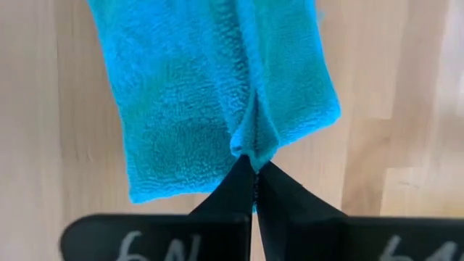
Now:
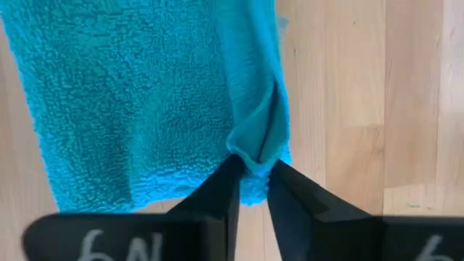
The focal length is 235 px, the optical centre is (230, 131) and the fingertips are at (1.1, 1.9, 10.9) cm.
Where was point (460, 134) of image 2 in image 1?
[444, 129]
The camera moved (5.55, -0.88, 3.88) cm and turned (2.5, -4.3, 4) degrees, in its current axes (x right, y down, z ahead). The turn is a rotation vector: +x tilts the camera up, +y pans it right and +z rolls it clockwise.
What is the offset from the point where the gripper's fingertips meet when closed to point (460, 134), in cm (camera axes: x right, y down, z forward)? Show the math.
In image 1: (444, 129)
Lens distortion: small, but the point shifts too little to triangulate reliably
Depth ≈ 18.4 cm
Right of the camera ≈ 18.2 cm
Down from the camera ≈ 0.3 cm
Offset = (right, down, depth) - fingertips = (18.2, 0.3, 18.4) - (1.1, 1.9, 10.9) = (17.1, -1.6, 7.5) cm
Between the fingers? no
